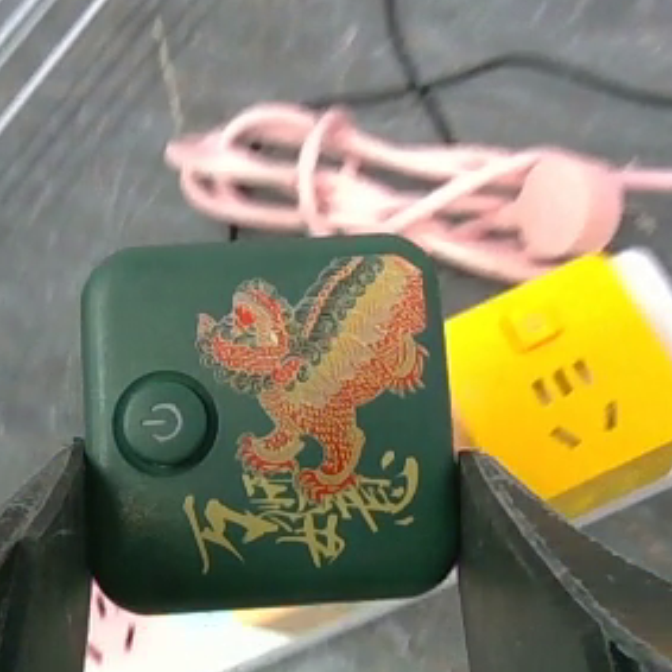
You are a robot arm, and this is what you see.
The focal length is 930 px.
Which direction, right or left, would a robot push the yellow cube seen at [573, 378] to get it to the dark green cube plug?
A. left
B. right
A
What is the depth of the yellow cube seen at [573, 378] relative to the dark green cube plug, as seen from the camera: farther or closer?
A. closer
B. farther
B
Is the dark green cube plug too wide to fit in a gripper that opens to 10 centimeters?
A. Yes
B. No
B
